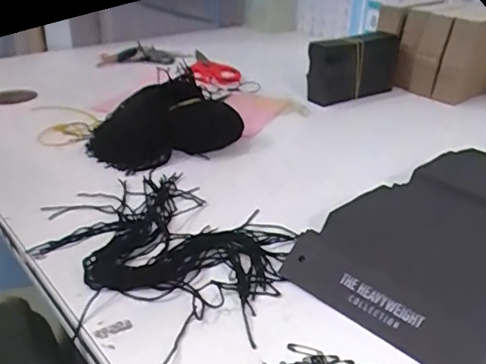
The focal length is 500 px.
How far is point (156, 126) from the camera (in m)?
0.455
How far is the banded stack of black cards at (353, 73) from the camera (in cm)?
63.2
